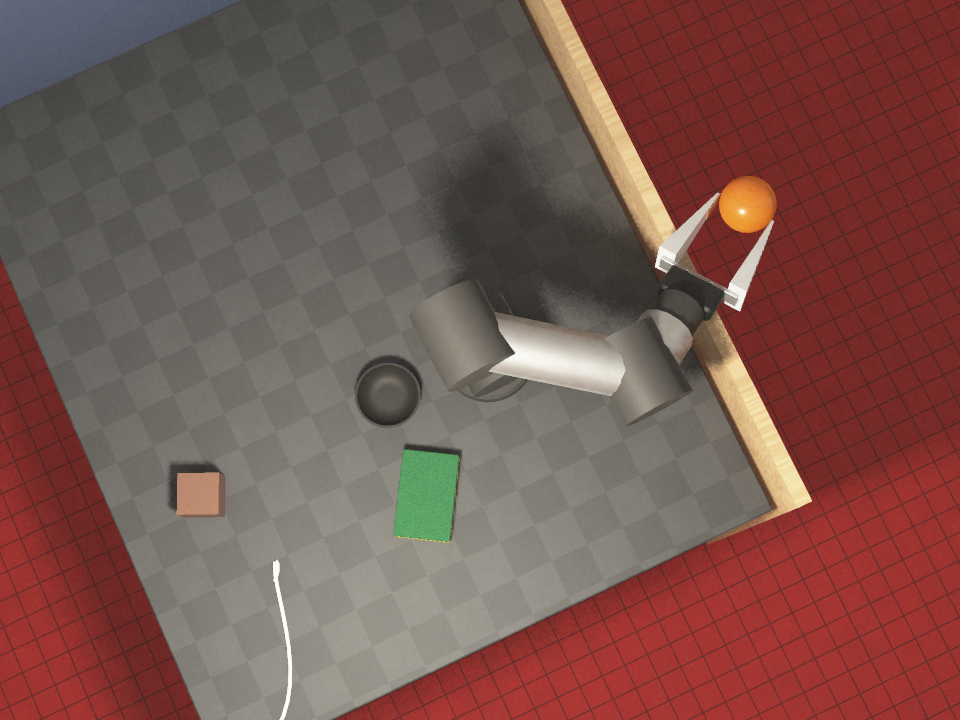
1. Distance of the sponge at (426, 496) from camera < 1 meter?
No.
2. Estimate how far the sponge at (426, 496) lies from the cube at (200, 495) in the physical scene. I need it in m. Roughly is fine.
Roughly 0.3 meters.
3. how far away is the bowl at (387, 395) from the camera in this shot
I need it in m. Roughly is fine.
Roughly 2.2 meters.
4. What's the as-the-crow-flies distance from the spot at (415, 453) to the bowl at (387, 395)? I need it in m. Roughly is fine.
Roughly 0.1 meters.
